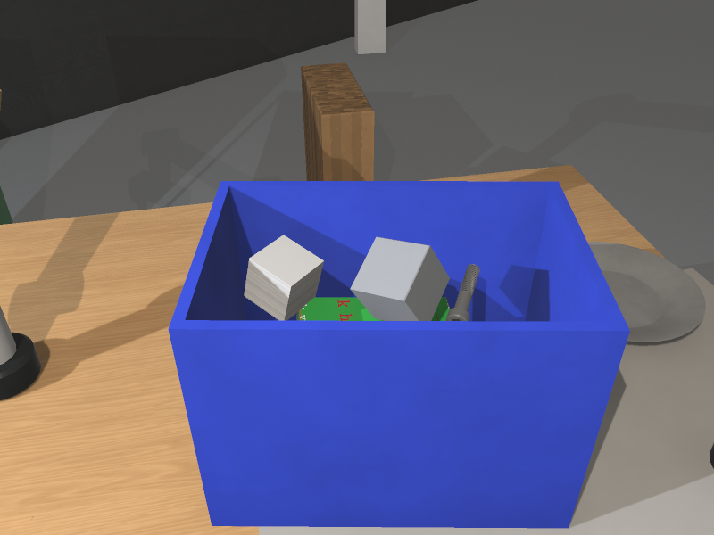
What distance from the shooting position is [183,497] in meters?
0.59

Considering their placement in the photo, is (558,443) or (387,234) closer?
(558,443)

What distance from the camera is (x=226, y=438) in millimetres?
504

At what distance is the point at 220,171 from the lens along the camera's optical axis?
2.78m

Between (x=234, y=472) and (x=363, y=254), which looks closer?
(x=234, y=472)

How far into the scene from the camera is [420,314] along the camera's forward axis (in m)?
0.52

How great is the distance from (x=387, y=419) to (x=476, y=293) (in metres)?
0.21

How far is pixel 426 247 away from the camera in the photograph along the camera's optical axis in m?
0.52

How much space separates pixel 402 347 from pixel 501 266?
23.0 centimetres

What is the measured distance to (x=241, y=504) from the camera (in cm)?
55.1

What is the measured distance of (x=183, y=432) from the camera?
65.1 cm

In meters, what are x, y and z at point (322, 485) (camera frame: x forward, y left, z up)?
(0.536, 0.027, -0.173)

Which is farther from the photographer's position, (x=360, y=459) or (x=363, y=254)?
(x=363, y=254)

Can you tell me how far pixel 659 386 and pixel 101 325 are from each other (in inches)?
24.20

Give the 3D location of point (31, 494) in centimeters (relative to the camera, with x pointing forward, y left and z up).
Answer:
(59.6, 28.7, -20.0)

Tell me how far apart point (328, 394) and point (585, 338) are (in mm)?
178

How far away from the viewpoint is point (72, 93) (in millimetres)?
3161
